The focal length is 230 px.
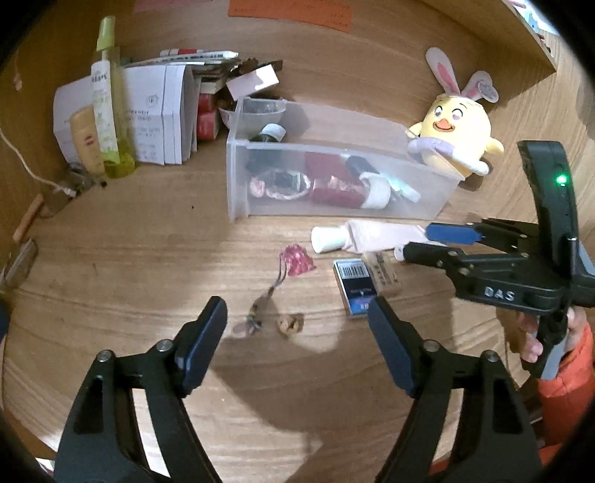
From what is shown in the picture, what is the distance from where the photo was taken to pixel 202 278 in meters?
0.16

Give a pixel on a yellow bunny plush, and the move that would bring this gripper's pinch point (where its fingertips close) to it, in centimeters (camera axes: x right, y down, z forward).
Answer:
(457, 141), offset (28.2, -20.7, 17.0)

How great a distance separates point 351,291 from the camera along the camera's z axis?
164mm

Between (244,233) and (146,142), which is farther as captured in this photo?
(146,142)

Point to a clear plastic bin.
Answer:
(238, 178)

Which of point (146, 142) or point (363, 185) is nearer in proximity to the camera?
point (363, 185)

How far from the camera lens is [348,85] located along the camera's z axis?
0.35 metres

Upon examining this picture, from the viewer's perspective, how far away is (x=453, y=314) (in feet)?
0.55

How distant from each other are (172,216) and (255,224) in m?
0.08

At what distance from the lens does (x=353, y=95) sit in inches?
14.44

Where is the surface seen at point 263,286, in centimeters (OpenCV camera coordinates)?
(-2.5, 3.4, 16.4)

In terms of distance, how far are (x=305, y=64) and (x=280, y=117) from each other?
0.15 meters

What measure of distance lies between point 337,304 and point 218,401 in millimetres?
108

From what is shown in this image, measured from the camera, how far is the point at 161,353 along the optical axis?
0.06m

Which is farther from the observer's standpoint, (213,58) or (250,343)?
(213,58)

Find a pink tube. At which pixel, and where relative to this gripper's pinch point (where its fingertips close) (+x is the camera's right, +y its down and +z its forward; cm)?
[376, 238], offset (7.2, -3.6, 7.0)

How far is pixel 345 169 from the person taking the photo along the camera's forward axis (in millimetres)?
186

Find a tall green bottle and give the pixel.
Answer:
[108,100]

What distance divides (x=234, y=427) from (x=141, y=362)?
71mm

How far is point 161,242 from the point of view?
0.17m

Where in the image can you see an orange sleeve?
(569, 368)

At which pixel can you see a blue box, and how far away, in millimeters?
(355, 290), 165 millimeters

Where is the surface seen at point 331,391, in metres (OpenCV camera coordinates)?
(0.021, 0.093, 0.117)
